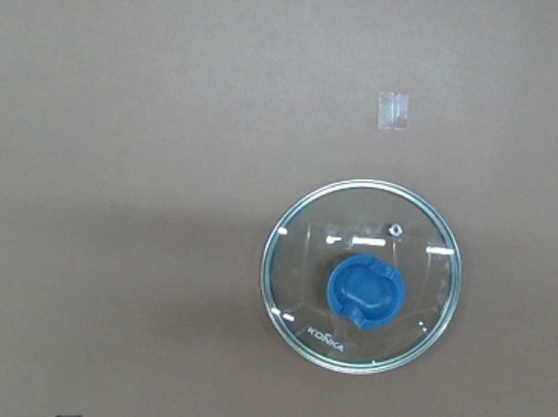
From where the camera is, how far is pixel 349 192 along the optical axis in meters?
0.50

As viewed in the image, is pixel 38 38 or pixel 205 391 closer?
pixel 38 38

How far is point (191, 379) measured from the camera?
530mm

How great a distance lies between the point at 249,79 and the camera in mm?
491

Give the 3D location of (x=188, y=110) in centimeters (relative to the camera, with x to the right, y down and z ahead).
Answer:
(-7.5, -8.2, 49.7)

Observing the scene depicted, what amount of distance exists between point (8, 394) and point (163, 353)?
0.15 meters

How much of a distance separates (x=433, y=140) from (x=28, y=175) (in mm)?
345

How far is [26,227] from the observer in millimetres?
516

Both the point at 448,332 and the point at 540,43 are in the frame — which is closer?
the point at 540,43

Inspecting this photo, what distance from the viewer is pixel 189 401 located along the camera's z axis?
1.749 feet

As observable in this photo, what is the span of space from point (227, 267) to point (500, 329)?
24.6cm

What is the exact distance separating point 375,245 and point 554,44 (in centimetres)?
22.3

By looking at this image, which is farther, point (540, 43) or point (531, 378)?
point (531, 378)

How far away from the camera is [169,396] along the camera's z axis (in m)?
0.53

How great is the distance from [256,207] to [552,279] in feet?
0.87

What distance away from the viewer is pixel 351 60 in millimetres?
486

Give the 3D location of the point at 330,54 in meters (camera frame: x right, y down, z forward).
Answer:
(0.042, -0.128, 0.486)

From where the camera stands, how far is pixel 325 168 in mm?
499

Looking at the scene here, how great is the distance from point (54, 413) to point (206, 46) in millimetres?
354

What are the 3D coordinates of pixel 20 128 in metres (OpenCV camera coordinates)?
(-0.218, -0.068, 0.504)

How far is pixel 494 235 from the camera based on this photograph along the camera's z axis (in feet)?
1.65
